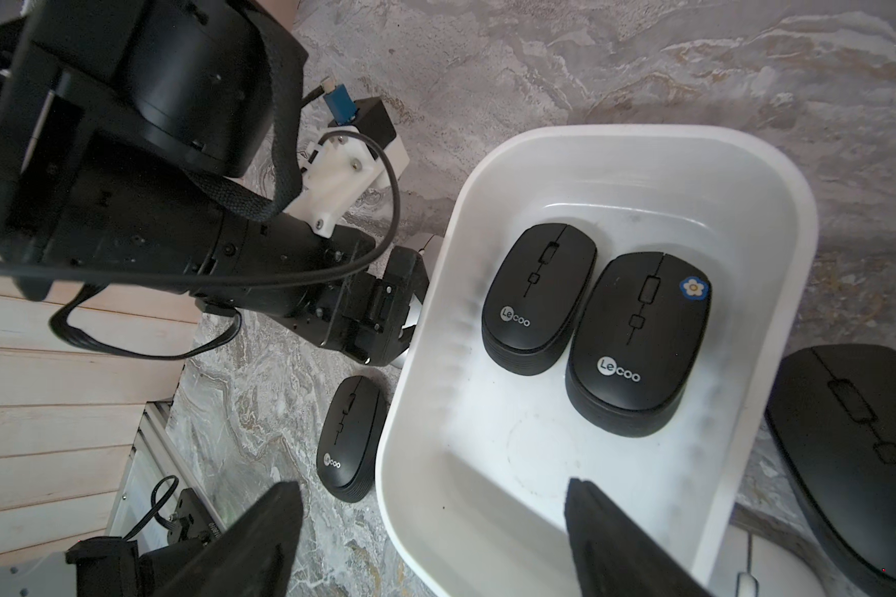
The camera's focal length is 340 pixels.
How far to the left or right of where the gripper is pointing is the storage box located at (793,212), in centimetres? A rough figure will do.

14 centimetres to the right or so.

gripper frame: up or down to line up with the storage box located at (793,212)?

Move up.

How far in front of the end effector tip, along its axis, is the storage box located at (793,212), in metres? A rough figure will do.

0.07 metres forward.

